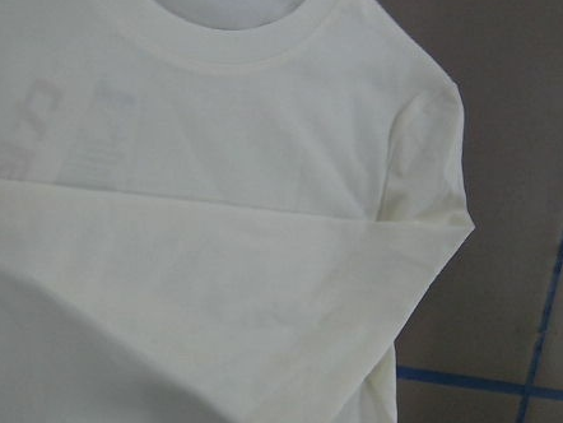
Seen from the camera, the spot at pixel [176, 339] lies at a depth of 35.6cm.
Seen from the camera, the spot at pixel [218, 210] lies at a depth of 36.9cm.
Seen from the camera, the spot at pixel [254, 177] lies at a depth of 38.1cm.
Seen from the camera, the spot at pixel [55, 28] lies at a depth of 31.1cm.
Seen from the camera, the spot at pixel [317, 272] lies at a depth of 41.2cm.
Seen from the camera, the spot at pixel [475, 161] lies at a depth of 49.2cm.
